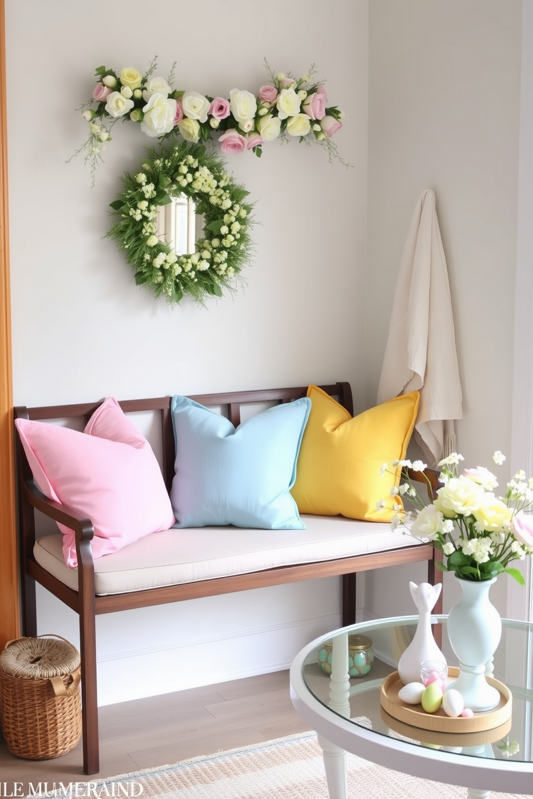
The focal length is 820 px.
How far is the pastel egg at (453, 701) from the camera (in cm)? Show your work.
Opposite edges: (452, 688), (452, 717)
Actual size ≈ 5.8 cm
Size in the image = 717 - 688 = 29 px
Depth = focal length * actual size / size in the image = 820 * 5.8 / 29 = 164.0 cm
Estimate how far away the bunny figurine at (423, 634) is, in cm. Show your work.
Opposite edges: (424, 583), (420, 681)
Actual size ≈ 21.4 cm
Size in the image = sqrt((424 - 420)^2 + (681 - 583)^2) = 98 px
Depth = focal length * actual size / size in the image = 820 * 21.4 / 98 = 179.1 cm
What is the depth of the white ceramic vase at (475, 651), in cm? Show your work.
Opposite edges: (474, 581), (474, 711)
Actual size ≈ 27.4 cm
Size in the image = 711 - 581 = 130 px
Depth = focal length * actual size / size in the image = 820 * 27.4 / 130 = 172.8 cm
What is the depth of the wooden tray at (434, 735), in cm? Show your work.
Opposite edges: (379, 716), (511, 727)
Actual size ≈ 26.0 cm
Size in the image = sqrt((511 - 379)^2 + (727 - 716)^2) = 132 px
Depth = focal length * actual size / size in the image = 820 * 26.0 / 132 = 161.5 cm
